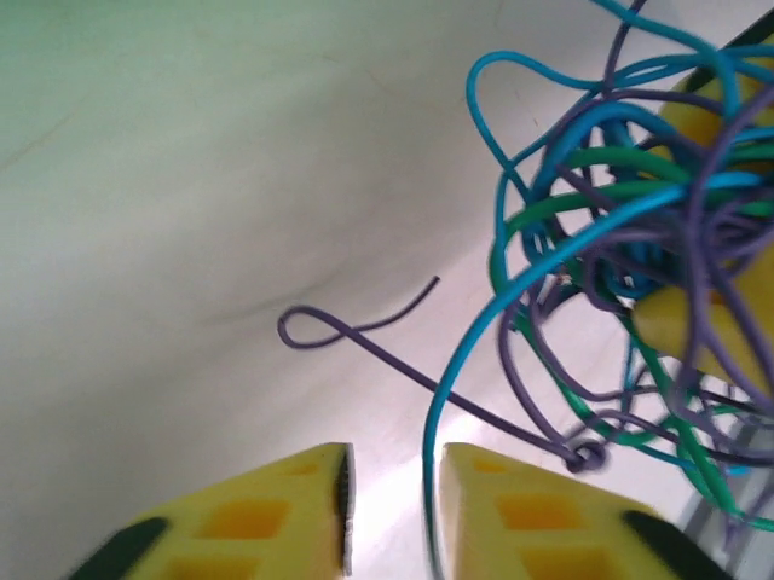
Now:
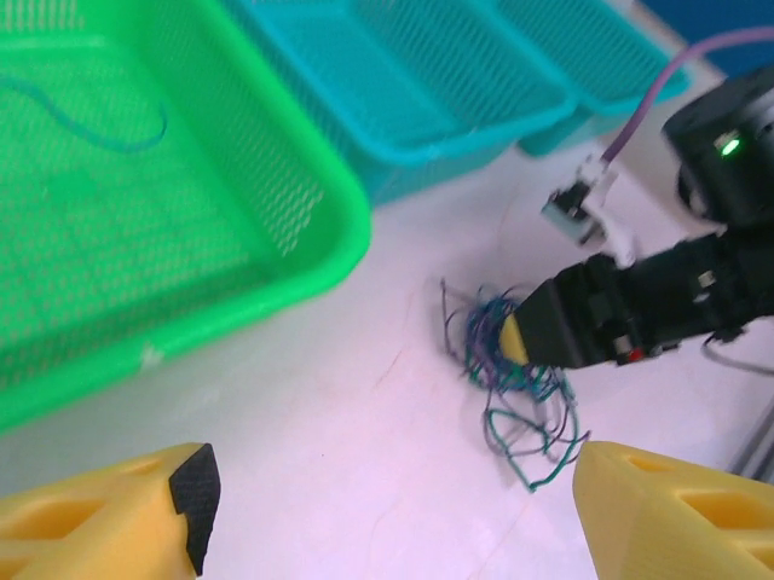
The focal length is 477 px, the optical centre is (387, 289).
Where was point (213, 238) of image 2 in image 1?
out of view
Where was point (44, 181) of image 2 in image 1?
out of view
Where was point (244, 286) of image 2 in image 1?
out of view
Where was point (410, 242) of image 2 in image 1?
out of view
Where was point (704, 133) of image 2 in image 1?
moved
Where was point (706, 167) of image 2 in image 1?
moved
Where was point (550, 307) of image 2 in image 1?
moved
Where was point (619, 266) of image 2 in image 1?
moved
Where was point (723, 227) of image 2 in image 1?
moved
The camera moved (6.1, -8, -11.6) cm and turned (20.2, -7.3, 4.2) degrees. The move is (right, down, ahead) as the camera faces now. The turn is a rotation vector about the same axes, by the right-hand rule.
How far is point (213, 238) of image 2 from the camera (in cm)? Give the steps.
Same point in image 1: out of view, so can't triangulate
Depth by eye: about 34.8 cm
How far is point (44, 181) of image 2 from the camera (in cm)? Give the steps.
Same point in image 1: out of view, so can't triangulate
Depth by eye: about 32.4 cm
